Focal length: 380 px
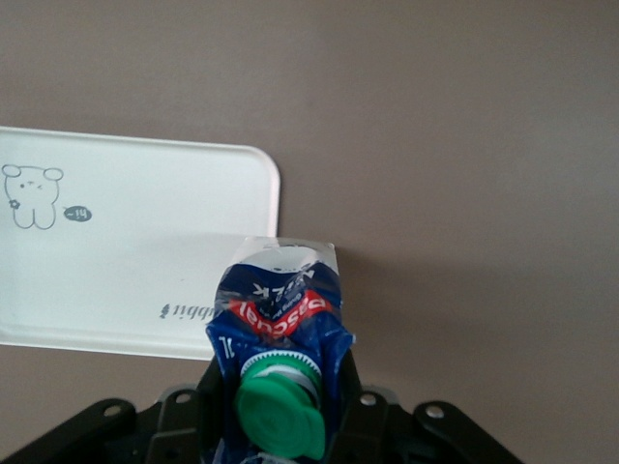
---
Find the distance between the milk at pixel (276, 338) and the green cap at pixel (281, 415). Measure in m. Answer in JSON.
{"result_m": 0.03}
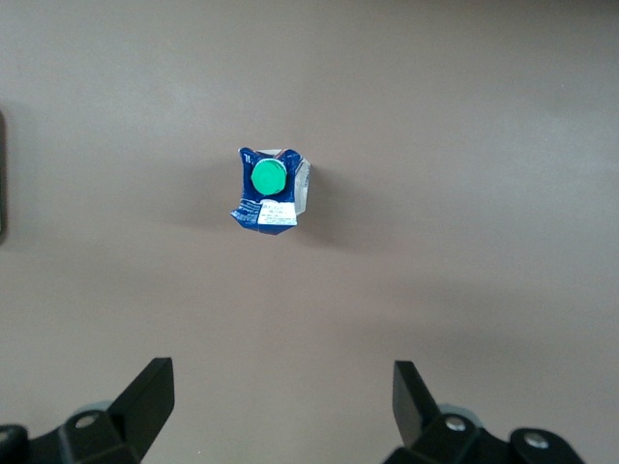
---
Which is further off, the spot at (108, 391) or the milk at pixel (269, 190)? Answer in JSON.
{"result": "spot at (108, 391)"}
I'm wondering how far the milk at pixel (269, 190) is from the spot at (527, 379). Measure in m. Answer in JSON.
{"result_m": 0.52}
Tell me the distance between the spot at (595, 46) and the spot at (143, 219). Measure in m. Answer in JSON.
{"result_m": 0.68}
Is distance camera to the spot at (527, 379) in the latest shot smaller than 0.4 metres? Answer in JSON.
{"result": false}
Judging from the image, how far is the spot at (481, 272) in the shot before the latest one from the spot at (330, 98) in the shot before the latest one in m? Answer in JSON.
{"result_m": 0.23}
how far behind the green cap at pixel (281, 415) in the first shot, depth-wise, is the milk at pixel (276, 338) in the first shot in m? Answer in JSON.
{"result_m": 0.02}
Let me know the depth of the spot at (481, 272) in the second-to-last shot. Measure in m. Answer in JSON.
{"result_m": 0.38}
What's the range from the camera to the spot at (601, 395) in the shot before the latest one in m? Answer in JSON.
{"result_m": 0.40}
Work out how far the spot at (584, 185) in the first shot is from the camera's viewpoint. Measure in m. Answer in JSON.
{"result_m": 0.37}
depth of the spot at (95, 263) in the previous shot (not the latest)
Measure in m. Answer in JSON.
{"result_m": 0.37}
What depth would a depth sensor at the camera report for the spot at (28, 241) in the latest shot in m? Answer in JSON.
{"result_m": 0.56}
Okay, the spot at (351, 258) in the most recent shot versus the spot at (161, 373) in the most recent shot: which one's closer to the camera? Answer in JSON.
{"result": "spot at (161, 373) in the most recent shot"}
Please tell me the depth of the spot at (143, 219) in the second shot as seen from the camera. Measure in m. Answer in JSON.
{"result_m": 0.55}
